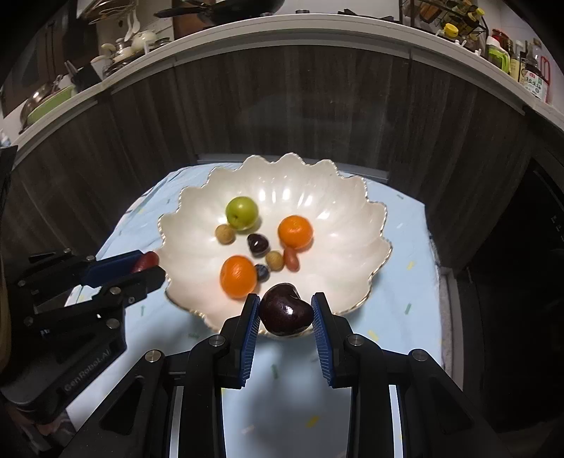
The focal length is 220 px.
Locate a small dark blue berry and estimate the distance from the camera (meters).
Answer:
(262,272), 0.256 meters

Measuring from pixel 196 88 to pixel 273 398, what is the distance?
0.676 meters

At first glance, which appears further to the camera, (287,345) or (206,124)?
(206,124)

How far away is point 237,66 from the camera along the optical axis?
0.386m

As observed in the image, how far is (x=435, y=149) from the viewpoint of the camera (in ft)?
1.337

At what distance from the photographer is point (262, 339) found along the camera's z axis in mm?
220

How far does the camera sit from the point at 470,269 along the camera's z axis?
555 mm

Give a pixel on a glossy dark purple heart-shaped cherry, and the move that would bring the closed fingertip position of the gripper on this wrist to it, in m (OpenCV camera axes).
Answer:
(286, 310), offset (-0.001, -0.003, -0.024)

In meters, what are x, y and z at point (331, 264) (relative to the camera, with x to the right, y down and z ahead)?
(0.059, 0.026, 0.271)

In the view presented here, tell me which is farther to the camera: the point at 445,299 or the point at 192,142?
the point at 445,299

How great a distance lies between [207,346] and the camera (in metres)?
0.075

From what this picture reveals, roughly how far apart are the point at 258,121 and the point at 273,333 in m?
0.538

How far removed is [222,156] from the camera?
0.609 m

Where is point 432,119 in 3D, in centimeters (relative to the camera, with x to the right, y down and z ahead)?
(34.3, -28.7, 35.7)

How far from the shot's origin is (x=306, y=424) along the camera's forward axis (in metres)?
0.156

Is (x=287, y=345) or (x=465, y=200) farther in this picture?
(x=465, y=200)

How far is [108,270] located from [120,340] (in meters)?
0.070

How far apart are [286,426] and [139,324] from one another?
0.712 feet

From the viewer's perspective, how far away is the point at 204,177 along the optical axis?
432mm
